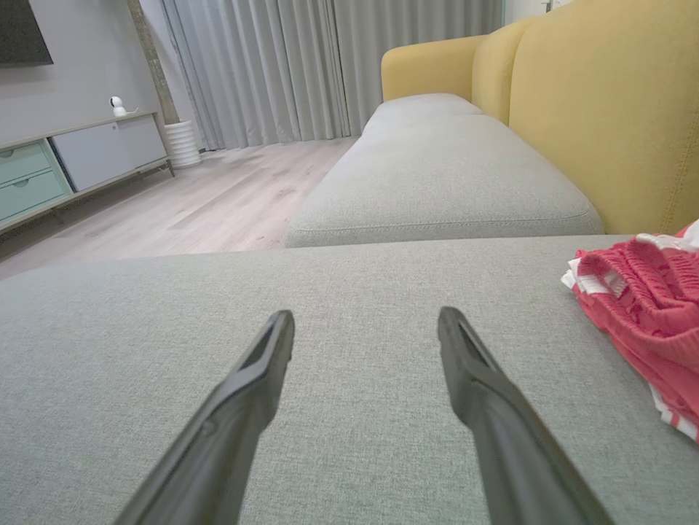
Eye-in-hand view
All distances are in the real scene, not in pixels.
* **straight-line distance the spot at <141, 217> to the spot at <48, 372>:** 2.03 m
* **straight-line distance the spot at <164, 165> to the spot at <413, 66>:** 2.21 m
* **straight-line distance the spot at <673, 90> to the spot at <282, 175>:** 2.30 m
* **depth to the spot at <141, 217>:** 2.07 m
